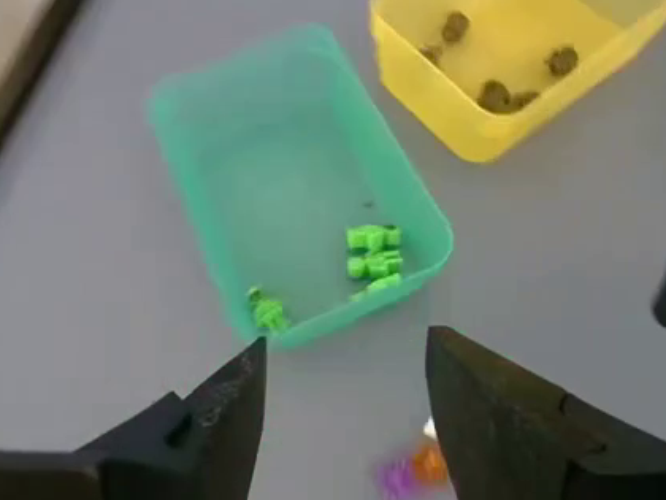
[request] What distance separates the green bin at (298, 194) from the point at (428, 472)?
A. 355mm
B. 651mm
C. 193mm
[reply] C
[request] Find the distance between the green bin at (298, 194) and the camera.
A. 358mm
B. 523mm
[reply] A
[request] depth check: the point at (428, 472) beyond the point at (489, 384)?
A. Yes
B. No
[reply] A
[request] Guess how far the yellow bin at (520, 51) is from the lens.
A. 260mm
B. 395mm
C. 171mm
[reply] B
